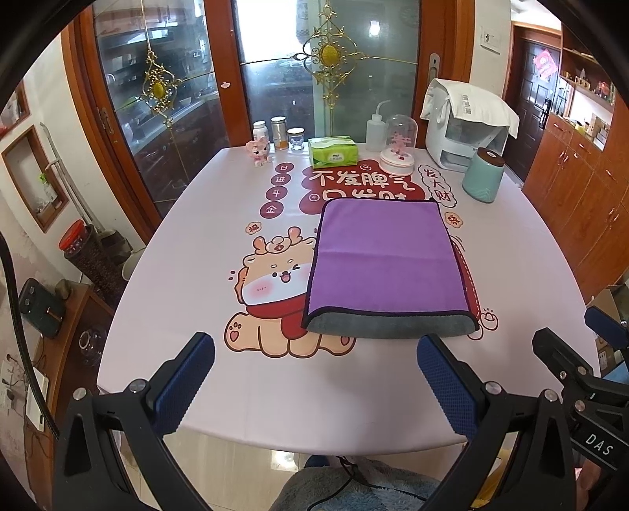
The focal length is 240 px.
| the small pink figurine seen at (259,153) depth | 66.8 centimeters |
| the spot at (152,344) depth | 35.1 centimeters |
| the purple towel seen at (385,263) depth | 43.3 centimeters |
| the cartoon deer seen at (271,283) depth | 42.5 centimeters |
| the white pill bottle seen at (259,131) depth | 71.5 centimeters |
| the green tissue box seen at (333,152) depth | 62.7 centimeters |
